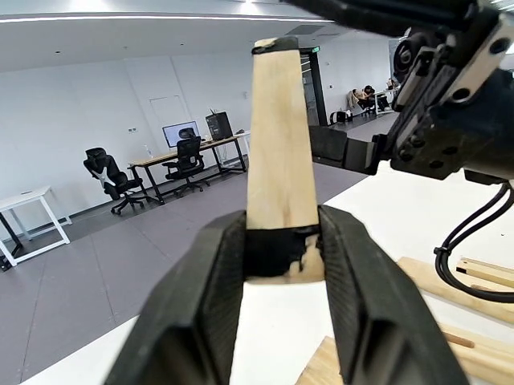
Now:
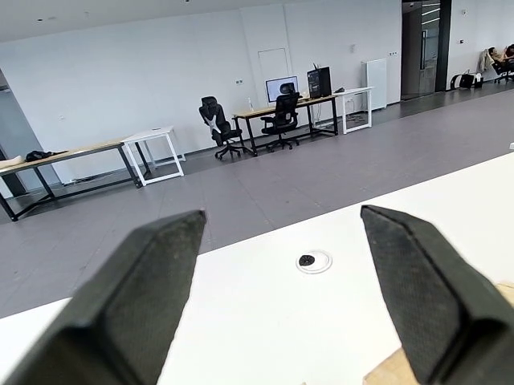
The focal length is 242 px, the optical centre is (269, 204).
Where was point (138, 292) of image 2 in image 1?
on the gripper
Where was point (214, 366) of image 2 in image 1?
out of view
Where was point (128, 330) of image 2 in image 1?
on the gripper
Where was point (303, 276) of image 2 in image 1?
hidden
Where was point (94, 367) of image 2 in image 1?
on the gripper
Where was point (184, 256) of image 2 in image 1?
on the gripper
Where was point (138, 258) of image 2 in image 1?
on the gripper
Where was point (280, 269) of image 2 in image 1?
hidden
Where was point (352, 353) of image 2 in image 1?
out of view
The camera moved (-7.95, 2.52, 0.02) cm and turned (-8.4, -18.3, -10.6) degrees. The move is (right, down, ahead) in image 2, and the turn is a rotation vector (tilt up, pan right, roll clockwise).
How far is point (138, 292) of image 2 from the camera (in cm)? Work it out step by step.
In image 1: it moves with the camera, so can't triangulate
Depth by eye ≈ 5.9 cm
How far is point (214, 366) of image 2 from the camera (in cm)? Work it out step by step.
In image 1: out of view, so can't triangulate
Depth by eye ≈ 28.2 cm
